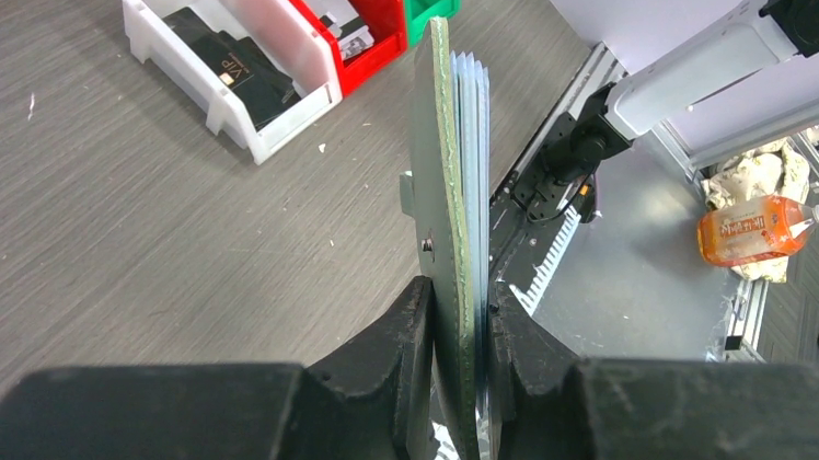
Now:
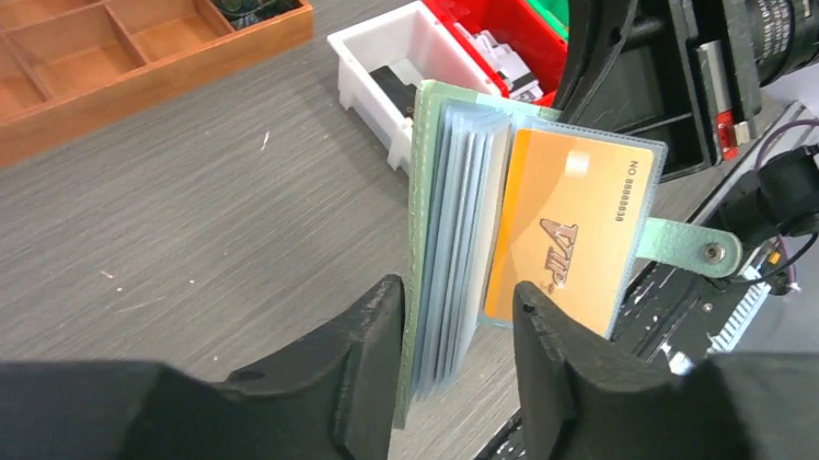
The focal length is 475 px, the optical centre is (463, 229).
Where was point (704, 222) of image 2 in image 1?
[528, 164]
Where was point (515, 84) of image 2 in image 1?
[343, 30]
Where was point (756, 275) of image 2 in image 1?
[569, 207]
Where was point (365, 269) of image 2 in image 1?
[197, 251]
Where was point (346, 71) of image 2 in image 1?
[135, 19]
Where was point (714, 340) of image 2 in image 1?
[538, 269]
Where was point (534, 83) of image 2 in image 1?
[364, 29]
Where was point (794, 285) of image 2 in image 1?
[597, 212]
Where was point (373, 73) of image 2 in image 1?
[171, 18]
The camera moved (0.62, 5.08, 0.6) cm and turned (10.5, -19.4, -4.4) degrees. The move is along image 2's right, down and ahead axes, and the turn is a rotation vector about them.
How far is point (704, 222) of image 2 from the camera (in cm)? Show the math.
In image 1: (528, 164)
Lens distortion: small
With the camera's turn undone = (528, 164) rotated by (-10.5, 19.4, 4.4) degrees = (708, 262)
Parallax in y = 262 − 222 = 40 px
Pixels from centre = 262 − 229 = 33 px
Depth = (focal length × move down − pixels from centre × move ahead) ÷ parallax = (475 × 5.08 − 33 × 0.6) ÷ 40 = (2413 − 19.8) ÷ 40 = 2393.2 ÷ 40 = 59.8 cm
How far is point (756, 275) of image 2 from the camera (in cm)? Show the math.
In image 1: (569, 207)
Lens distortion: small
With the camera's turn undone = (569, 207) rotated by (-10.5, 19.4, 4.4) degrees = (760, 315)
Parallax in y = 315 − 275 = 40 px
Pixels from centre = 315 − 229 = 86 px
Depth = (focal length × move down − pixels from centre × move ahead) ÷ parallax = (475 × 5.08 − 86 × 0.6) ÷ 40 = (2413 − 51.6) ÷ 40 = 2361.4 ÷ 40 = 59.0 cm
